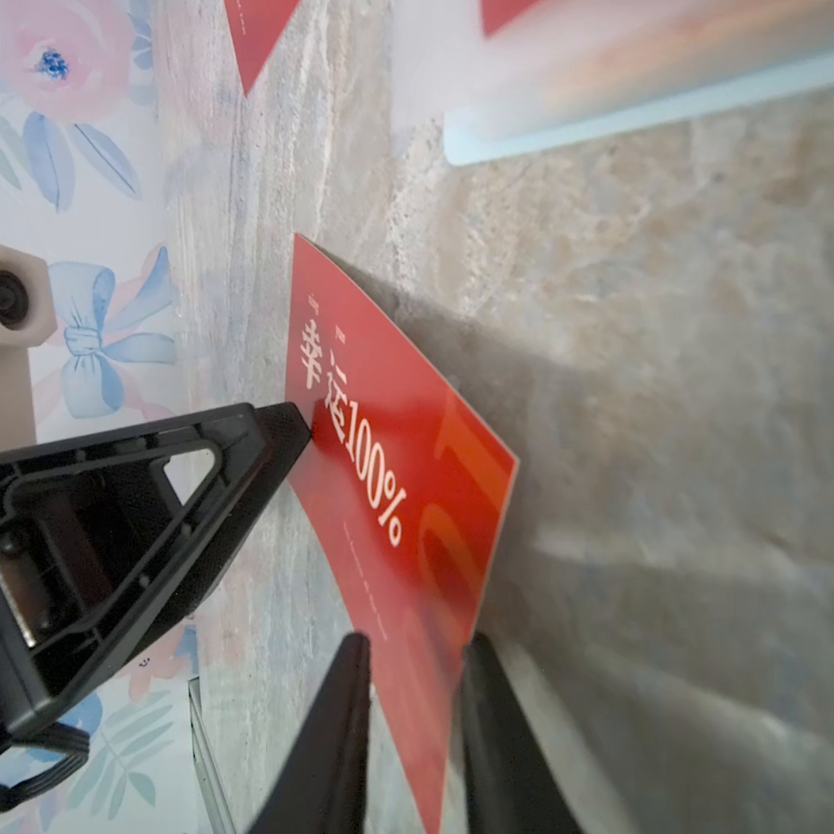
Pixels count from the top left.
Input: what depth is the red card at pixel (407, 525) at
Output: 129 mm, roughly.
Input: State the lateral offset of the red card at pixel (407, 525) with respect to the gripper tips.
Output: That's 5 mm to the left.
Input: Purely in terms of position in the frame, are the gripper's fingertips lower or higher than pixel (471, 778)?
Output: The gripper's fingertips are higher in the frame.
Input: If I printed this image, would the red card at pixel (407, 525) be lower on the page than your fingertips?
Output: No.
